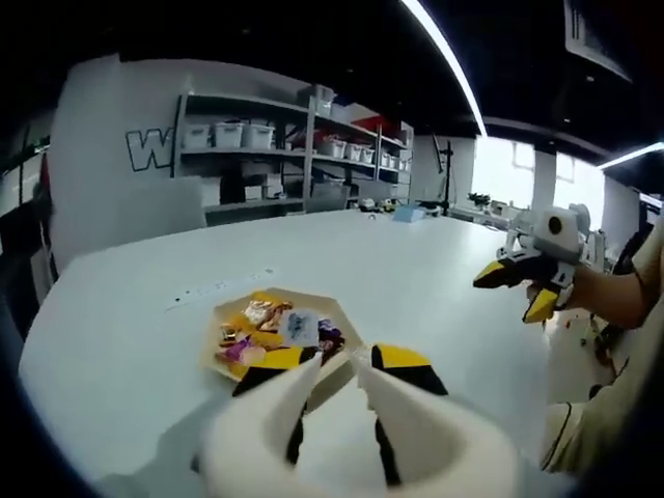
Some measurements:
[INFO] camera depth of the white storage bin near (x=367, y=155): 3.212 m
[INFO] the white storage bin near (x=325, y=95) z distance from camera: 2.266 m
